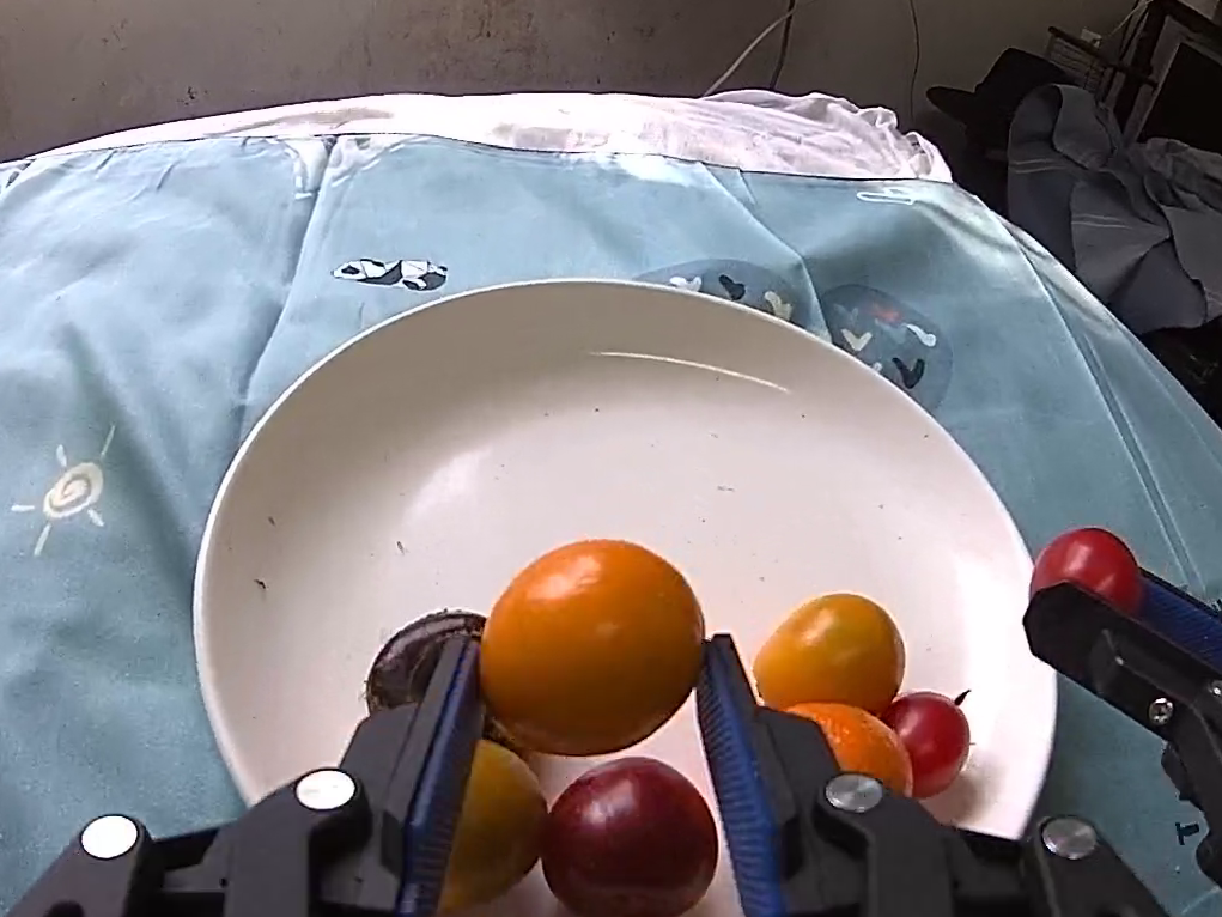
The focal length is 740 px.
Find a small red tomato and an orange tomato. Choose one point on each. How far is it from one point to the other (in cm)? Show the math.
Small red tomato: pixel (926, 742), depth ≈ 16.7 cm
Orange tomato: pixel (591, 647), depth ≈ 10.8 cm
Offset across the image ≈ 9.9 cm
Depth offset = 16.7 - 10.8 = 5.9 cm
Distance = sqrt(offset across the image^2 + depth offset^2) = sqrt(9.9^2 + 5.9^2) = 11.5 cm
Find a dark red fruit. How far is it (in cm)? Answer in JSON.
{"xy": [627, 838], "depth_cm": 13.7}
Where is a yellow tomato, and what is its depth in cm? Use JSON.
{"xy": [831, 653], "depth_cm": 17.8}
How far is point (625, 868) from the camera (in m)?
0.14
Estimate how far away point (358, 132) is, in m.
0.42
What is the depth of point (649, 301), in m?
0.28
